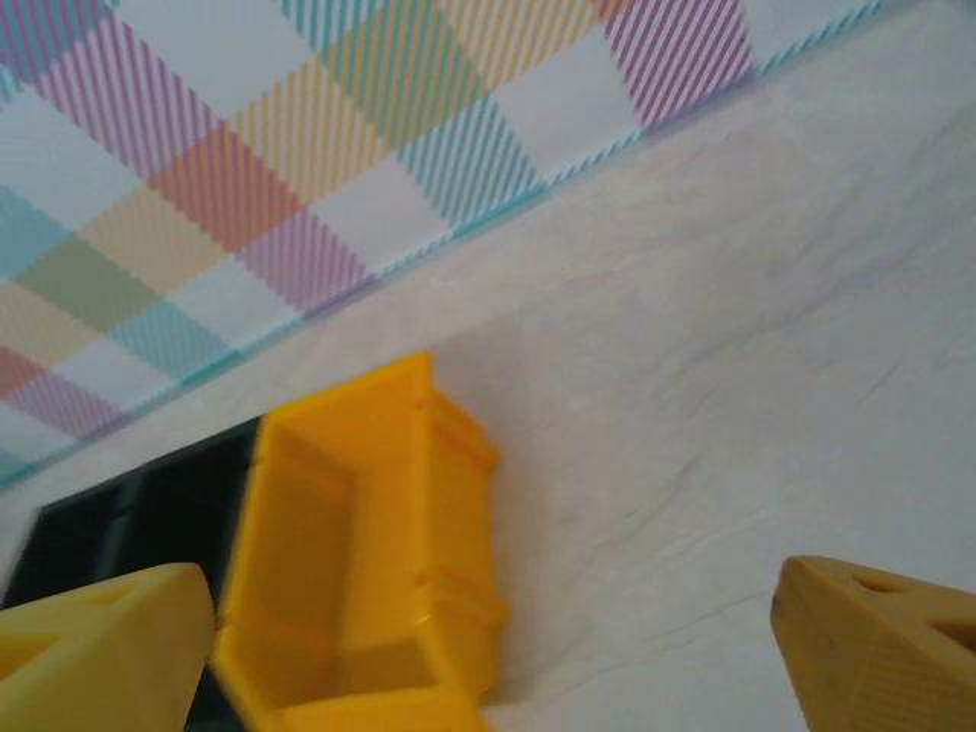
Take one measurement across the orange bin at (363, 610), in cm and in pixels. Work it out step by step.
Physical size ~ 13.2 cm
Edges: (235, 542), (490, 542)
Size in the image = 490 - 235 = 255 px
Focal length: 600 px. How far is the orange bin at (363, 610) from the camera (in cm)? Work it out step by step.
Depth = focal length * physical size / size in the image = 600 * 13.2 / 255 = 31.1 cm
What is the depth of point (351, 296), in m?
0.562
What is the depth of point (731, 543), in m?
0.268
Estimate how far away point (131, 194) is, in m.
0.467
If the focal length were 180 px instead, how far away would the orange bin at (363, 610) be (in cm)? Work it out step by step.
Depth = focal length * physical size / size in the image = 180 * 13.2 / 255 = 9.3 cm
